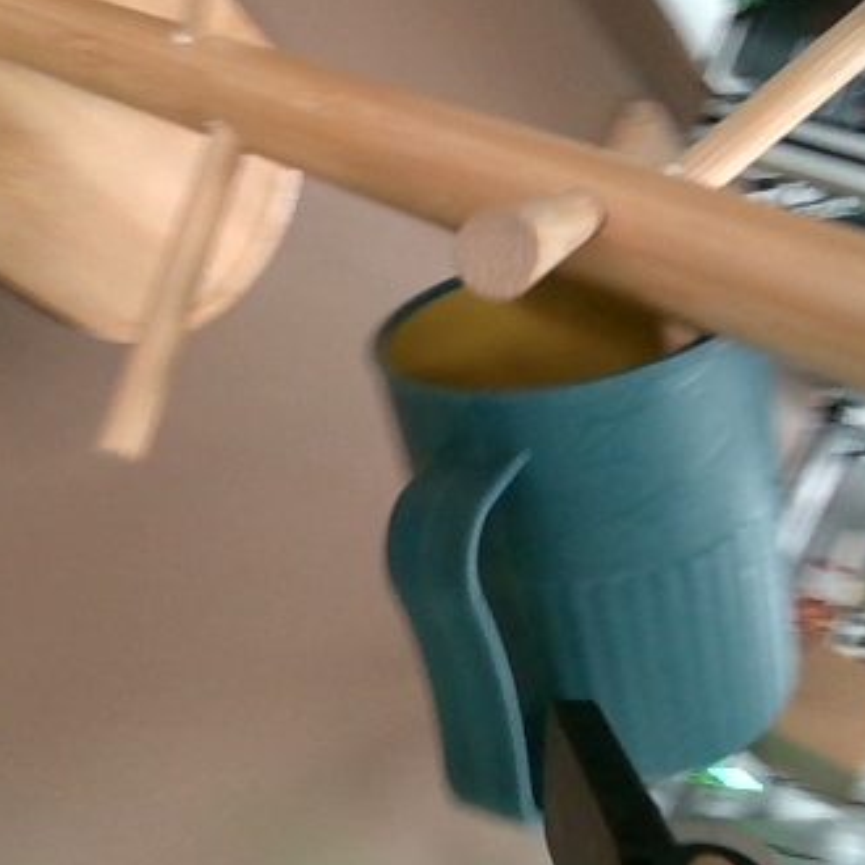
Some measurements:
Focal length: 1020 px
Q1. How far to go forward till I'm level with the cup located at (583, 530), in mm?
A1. 22

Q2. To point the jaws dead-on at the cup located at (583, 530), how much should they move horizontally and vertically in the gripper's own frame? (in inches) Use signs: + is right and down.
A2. [2.3, -1.0]

